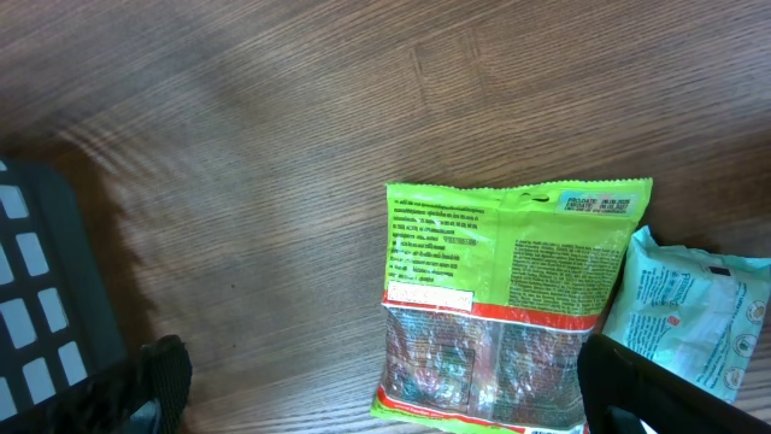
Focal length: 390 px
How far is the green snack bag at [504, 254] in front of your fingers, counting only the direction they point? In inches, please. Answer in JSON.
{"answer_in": 4.7}
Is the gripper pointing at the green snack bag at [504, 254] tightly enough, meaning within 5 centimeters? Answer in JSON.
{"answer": false}
